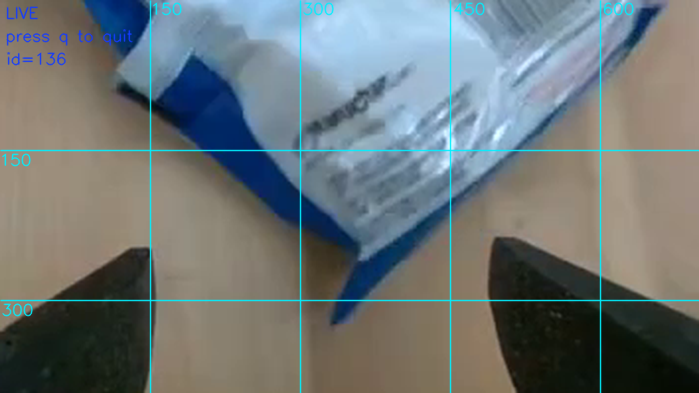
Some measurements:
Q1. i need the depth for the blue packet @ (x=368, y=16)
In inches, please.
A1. 4.9

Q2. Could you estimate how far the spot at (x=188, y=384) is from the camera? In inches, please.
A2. 4.8

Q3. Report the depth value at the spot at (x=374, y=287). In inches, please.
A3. 5.4

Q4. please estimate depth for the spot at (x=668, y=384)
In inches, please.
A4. 2.8

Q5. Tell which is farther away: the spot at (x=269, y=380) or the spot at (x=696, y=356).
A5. spot at (x=269, y=380)

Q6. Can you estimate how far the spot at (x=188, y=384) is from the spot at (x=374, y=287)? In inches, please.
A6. 1.7

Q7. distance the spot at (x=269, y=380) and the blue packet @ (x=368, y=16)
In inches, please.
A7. 2.9

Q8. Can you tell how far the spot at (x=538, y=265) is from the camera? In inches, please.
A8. 3.9

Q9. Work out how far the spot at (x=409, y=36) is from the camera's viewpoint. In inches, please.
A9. 4.9

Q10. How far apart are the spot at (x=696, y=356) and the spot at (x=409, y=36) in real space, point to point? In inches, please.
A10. 2.9

